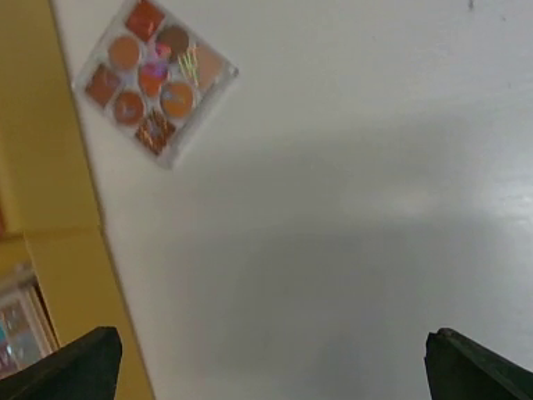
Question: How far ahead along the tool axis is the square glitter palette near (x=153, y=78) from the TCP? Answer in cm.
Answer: about 18.4 centimetres

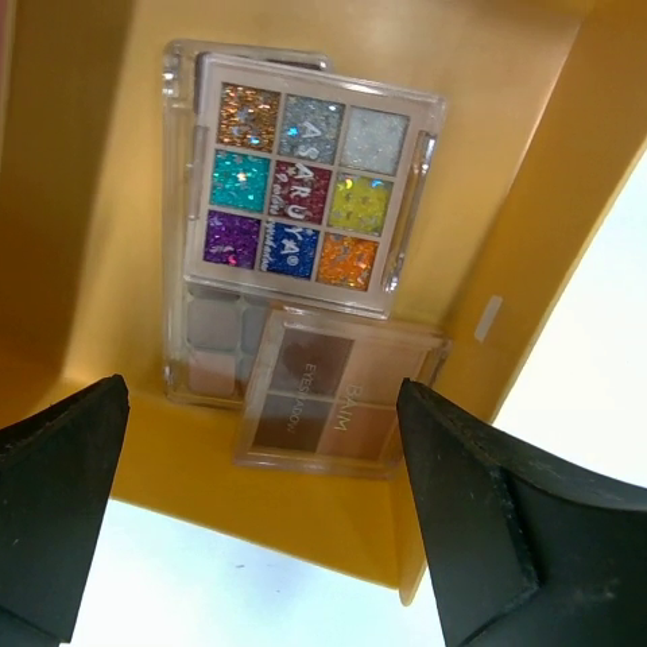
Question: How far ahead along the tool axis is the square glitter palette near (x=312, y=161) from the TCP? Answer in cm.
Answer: about 6.2 centimetres

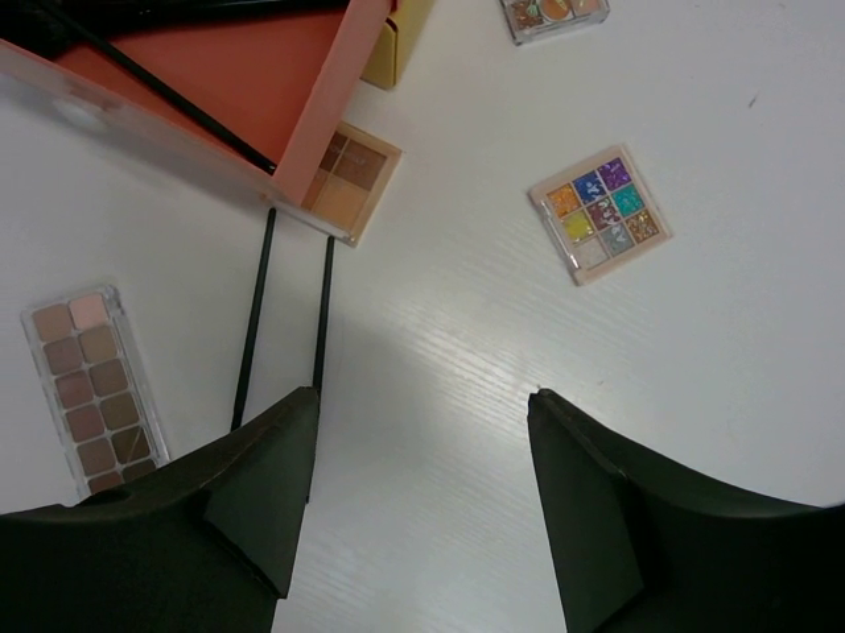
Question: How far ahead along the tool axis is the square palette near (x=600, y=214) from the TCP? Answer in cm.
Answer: about 19.1 centimetres

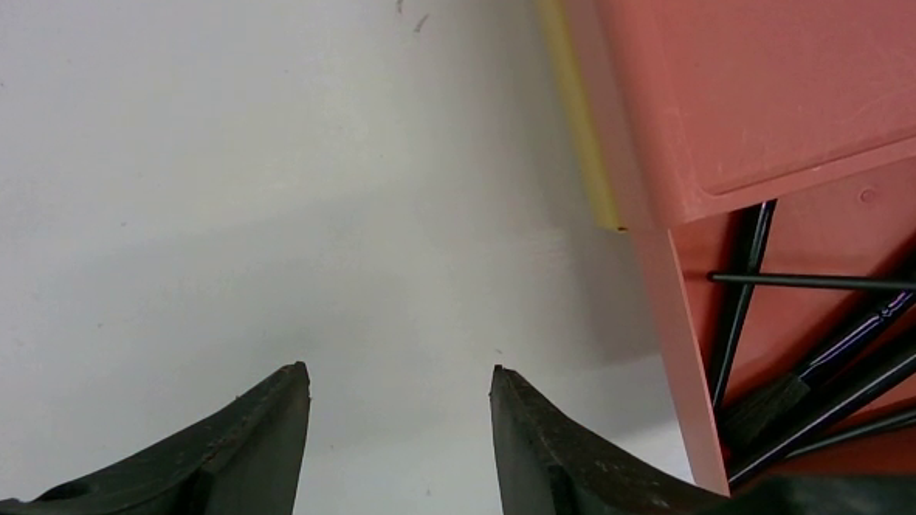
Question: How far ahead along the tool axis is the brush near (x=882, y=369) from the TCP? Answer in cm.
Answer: about 4.4 centimetres

